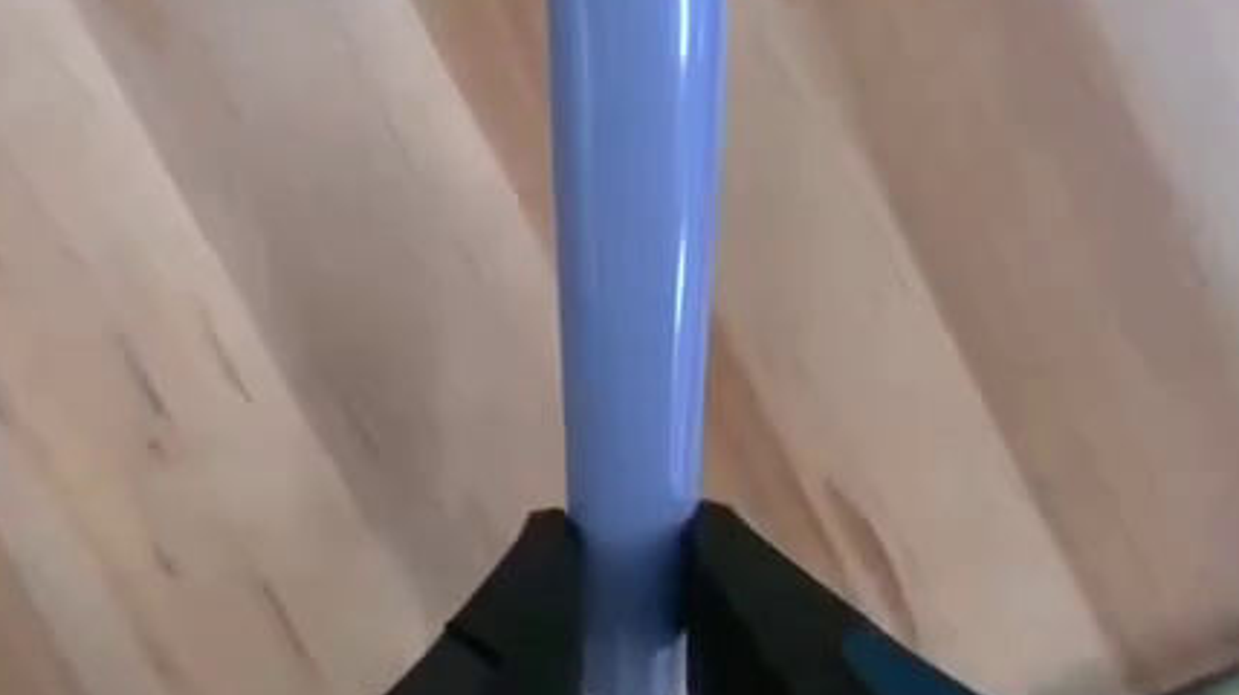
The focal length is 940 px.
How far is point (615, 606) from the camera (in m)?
0.098
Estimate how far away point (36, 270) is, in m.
0.151
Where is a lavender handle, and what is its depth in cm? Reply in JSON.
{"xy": [626, 215], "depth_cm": 8.3}
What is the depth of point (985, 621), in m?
0.143
